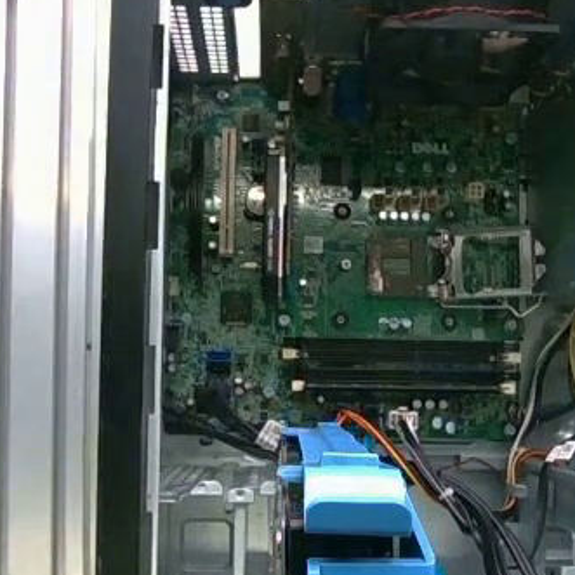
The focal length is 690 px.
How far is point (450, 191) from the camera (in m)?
0.478
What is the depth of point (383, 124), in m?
0.481
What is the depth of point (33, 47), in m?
0.493
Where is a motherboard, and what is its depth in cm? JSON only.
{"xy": [351, 251], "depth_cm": 47.5}
